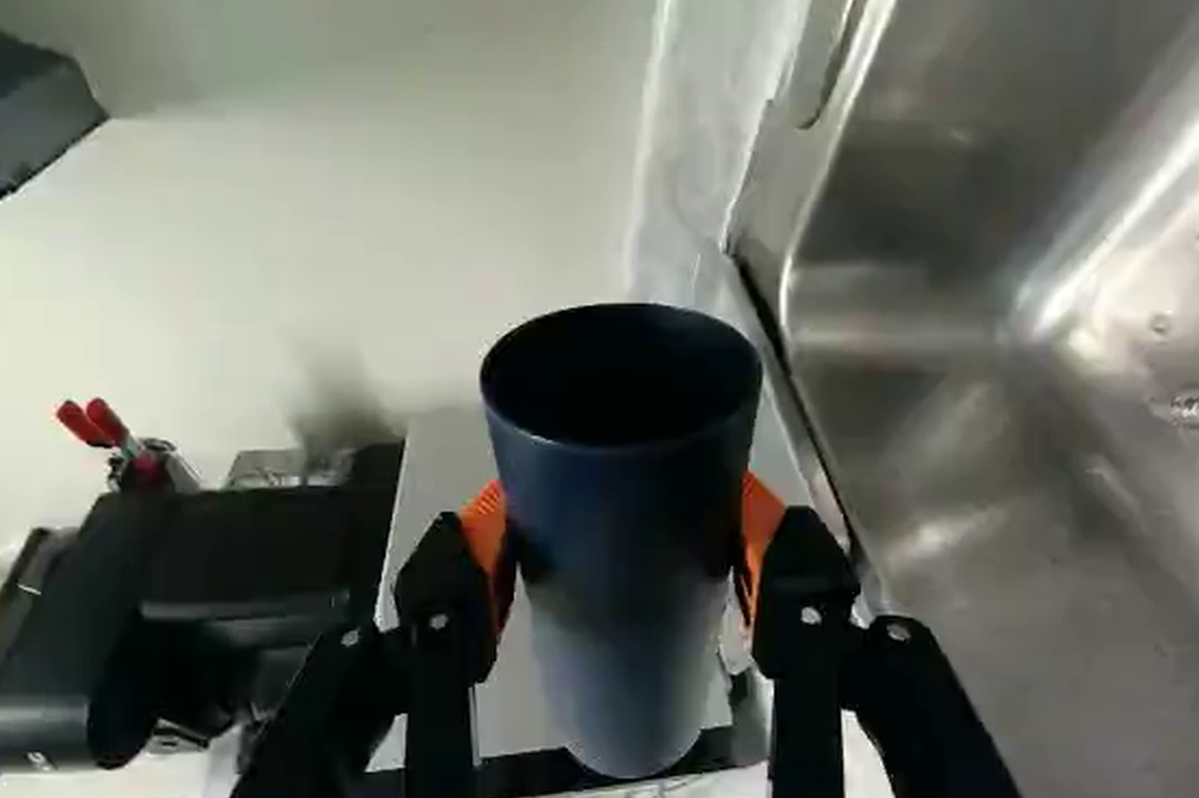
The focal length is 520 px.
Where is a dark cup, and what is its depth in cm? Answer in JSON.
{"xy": [623, 406], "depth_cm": 16.7}
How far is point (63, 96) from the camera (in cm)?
35.9
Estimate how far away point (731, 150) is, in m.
0.446
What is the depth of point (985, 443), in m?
0.346
